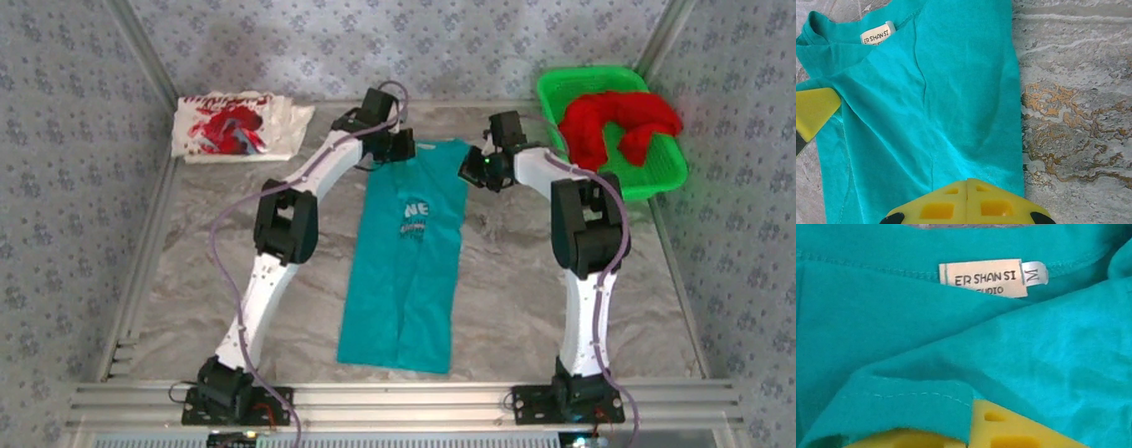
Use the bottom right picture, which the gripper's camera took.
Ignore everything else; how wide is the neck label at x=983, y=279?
0.014 meters
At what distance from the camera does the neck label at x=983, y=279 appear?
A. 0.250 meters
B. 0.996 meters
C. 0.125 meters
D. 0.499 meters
C
